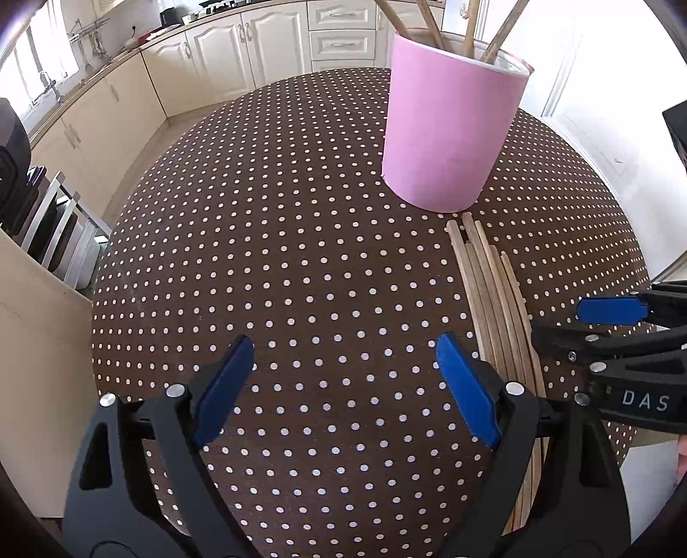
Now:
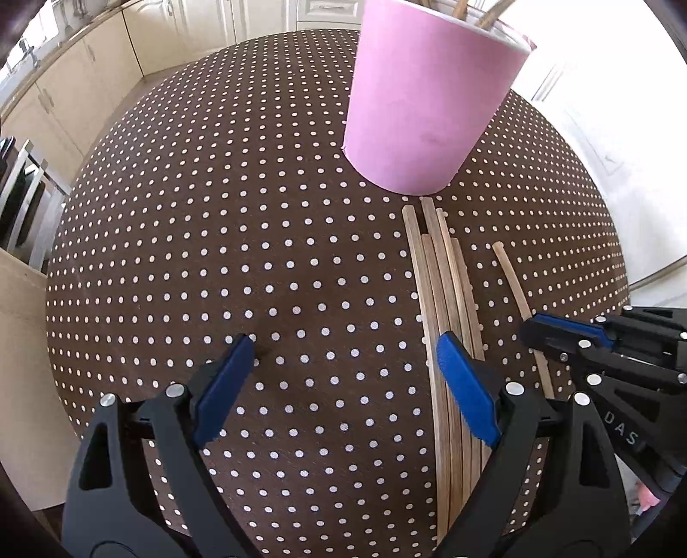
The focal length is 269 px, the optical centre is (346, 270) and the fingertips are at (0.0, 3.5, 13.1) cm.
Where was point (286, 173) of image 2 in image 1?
[335, 199]
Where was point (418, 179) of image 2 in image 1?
[449, 197]
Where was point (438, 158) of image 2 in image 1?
[465, 177]
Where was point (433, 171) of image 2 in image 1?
[461, 189]
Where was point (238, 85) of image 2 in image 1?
[278, 123]
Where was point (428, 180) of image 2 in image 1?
[458, 198]
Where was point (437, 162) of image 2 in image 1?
[464, 181]
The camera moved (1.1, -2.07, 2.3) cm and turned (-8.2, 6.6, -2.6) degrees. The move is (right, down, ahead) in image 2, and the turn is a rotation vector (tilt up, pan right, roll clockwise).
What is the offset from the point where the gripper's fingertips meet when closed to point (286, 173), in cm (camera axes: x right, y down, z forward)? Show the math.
Match in image 1: (335, 199)
Lens distortion: too large to triangulate
Depth: about 16.6 cm
Right of the camera: about -3.9 cm
Down from the camera: about -6.4 cm
Offset = (right, down, depth) - fingertips = (-3.9, -6.4, 16.6) - (0.0, 3.5, 13.1) = (-3.9, -9.9, 3.5) cm
Would closing now pinch that exact spot? no
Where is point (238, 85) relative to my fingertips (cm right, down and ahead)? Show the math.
Match in image 1: (278, 123)
Lens distortion: too large to triangulate
Depth: about 19.7 cm
Right of the camera: about -10.4 cm
Down from the camera: about -17.8 cm
Offset = (right, down, depth) - fingertips = (-10.4, -17.8, 19.7) - (0.0, 3.5, 13.1) = (-10.4, -21.3, 6.6) cm
Would closing now pinch that exact spot? no
